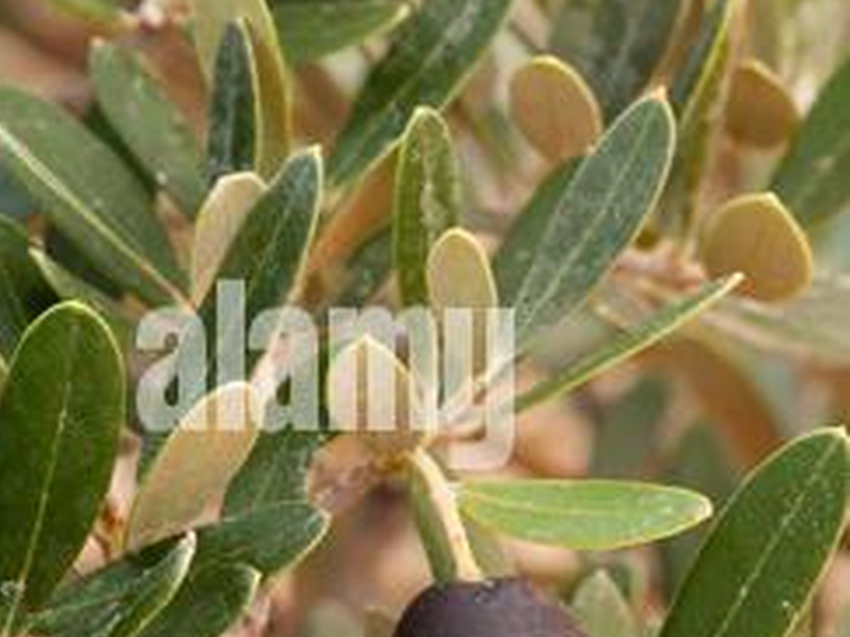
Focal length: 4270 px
Depth estimate for the green leaf seen at (50, 456), please. (in metres) Leave out the unit.
0.298

